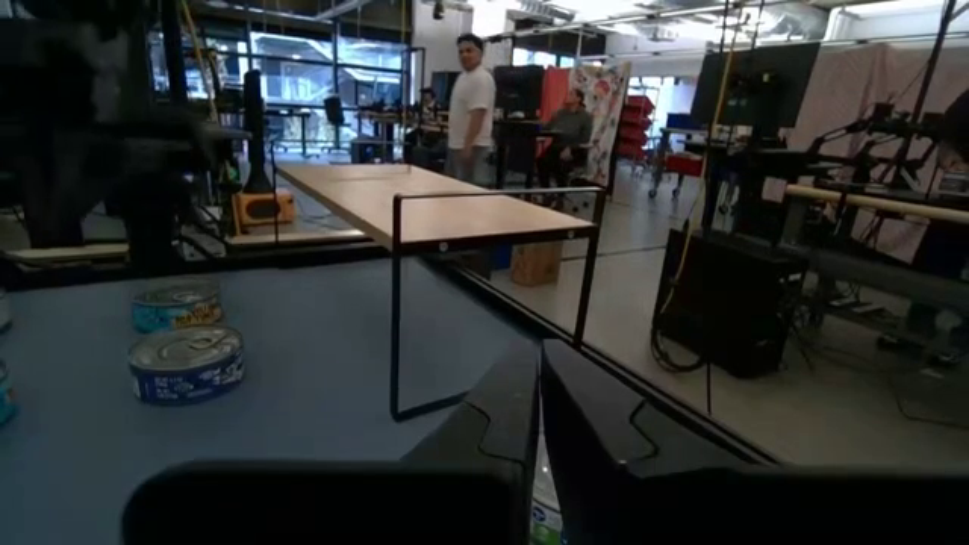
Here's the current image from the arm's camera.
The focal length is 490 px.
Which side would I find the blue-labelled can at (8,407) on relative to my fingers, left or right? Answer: Confirmed: left.
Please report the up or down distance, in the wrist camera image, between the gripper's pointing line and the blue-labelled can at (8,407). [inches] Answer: 6.3 in down in the tool frame.
